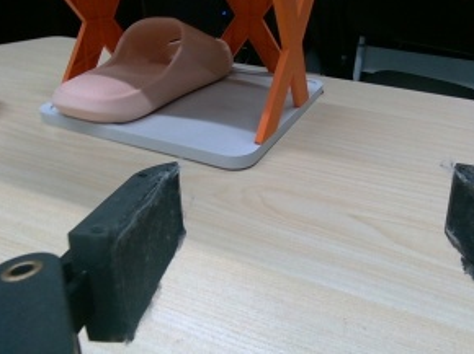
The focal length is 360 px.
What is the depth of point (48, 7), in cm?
130.5
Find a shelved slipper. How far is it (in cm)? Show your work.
Location: (139, 69)
Edge pixels: (58, 109), (208, 36)
Size in the image = sqrt((208 - 58)^2 + (109 - 36)^2) = 167 px
True size: about 18.3 cm
Distance from the camera = focal length * true size / size in the image = 360 * 18.3 / 167 = 39.4 cm
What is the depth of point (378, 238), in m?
0.23
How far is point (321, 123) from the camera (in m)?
0.39
